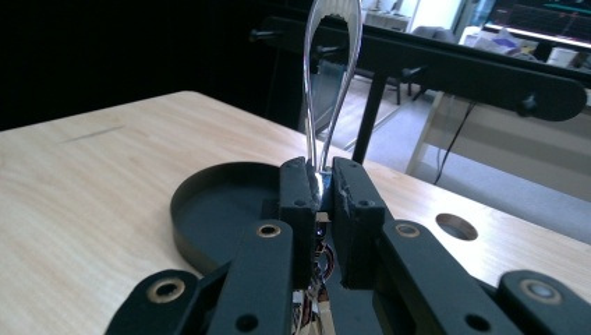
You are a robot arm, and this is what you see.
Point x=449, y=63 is 19.2 cm above the table.
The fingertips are 15.8 cm off the table.
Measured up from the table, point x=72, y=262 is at 0.0 cm.
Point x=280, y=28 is 18.6 cm above the table.
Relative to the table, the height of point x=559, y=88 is 19.4 cm.
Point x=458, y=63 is 19.3 cm above the table.
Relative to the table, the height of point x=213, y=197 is 0.0 cm.
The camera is 21.8 cm above the table.
